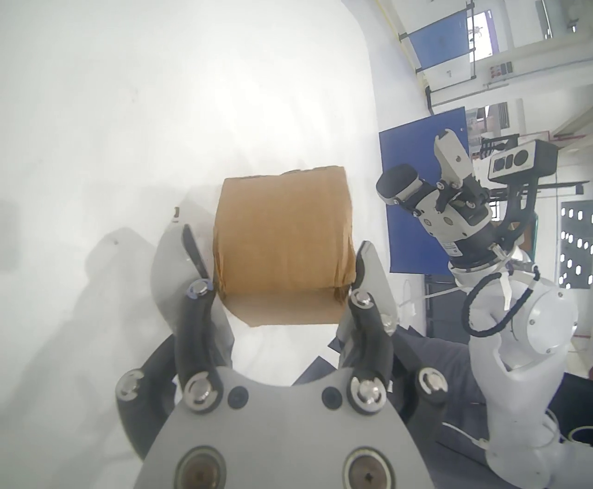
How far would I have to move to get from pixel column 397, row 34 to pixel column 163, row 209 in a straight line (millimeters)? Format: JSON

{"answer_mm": 4933}

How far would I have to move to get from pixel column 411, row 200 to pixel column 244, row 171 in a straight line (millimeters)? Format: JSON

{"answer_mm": 220}

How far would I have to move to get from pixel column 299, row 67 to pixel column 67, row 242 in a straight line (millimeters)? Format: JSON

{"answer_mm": 323}

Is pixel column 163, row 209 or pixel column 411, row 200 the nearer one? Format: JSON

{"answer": "pixel column 163, row 209"}

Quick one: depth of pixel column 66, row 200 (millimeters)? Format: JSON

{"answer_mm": 116}

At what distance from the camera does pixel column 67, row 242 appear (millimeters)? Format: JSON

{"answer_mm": 115}

